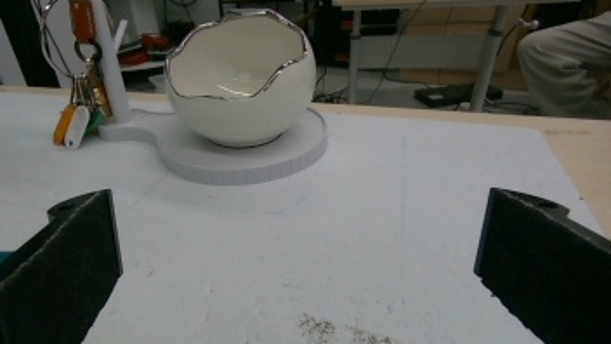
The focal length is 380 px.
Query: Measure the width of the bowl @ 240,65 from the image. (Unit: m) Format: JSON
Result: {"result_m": 0.124}
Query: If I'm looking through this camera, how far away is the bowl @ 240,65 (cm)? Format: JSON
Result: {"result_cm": 38.2}
